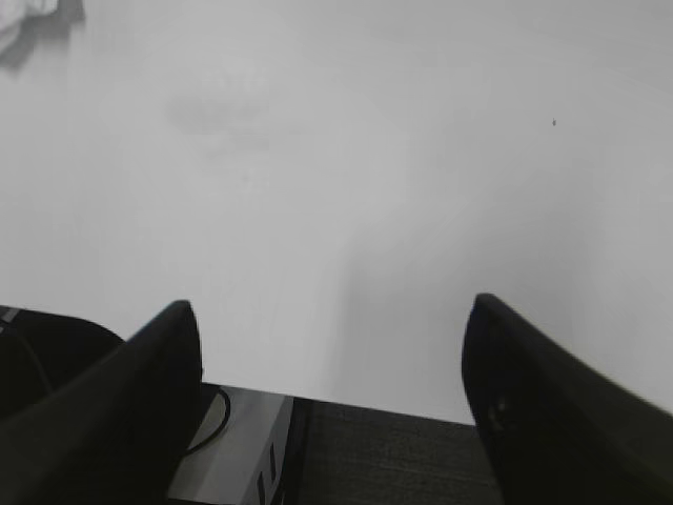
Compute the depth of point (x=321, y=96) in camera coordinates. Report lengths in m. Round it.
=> ~0.24 meters
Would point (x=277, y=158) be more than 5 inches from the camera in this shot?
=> yes
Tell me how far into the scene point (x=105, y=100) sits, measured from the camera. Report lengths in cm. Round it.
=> ~24 centimeters
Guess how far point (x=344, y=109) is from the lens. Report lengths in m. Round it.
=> ~0.24 meters
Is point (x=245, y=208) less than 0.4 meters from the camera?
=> yes
